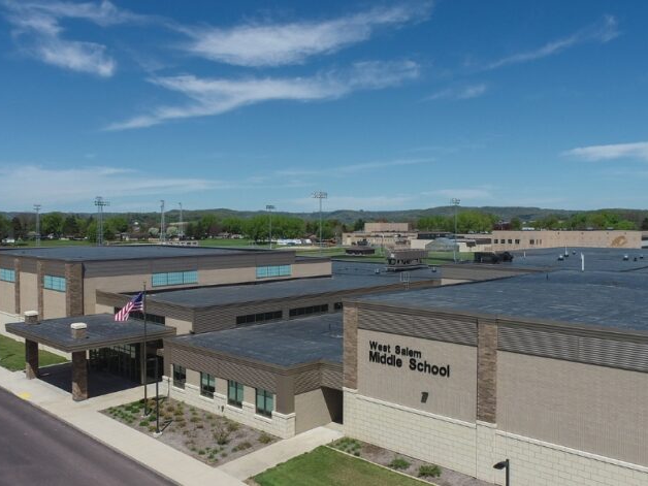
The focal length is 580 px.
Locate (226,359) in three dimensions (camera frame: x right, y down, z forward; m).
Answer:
(-6.21, 7.43, 37.02)

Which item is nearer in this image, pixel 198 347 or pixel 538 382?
pixel 538 382

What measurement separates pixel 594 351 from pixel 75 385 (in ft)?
109

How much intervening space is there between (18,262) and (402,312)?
157 ft

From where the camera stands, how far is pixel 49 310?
5666cm

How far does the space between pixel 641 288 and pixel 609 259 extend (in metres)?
37.0

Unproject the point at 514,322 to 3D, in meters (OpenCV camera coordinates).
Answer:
(8.91, 3.73, 27.41)

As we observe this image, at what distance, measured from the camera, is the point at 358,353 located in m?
33.8

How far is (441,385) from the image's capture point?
98.6 feet

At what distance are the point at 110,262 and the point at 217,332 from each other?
57.1 ft

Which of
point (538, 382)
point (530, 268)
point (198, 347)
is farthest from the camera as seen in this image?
point (530, 268)

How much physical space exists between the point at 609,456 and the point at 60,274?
48.1m

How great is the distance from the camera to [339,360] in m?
35.7

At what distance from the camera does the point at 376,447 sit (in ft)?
107

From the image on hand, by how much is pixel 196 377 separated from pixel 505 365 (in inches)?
835

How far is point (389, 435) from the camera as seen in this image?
105 ft

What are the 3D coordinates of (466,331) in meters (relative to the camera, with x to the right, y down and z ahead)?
(7.13, 4.44, 29.22)

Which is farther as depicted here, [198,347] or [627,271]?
[627,271]

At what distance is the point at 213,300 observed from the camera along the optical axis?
161 feet

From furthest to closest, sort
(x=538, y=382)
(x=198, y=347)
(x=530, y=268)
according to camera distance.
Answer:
(x=530, y=268) → (x=198, y=347) → (x=538, y=382)

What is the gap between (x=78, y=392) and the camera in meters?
40.6

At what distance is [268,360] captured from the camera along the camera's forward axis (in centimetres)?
3580

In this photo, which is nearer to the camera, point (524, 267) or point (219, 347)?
point (219, 347)
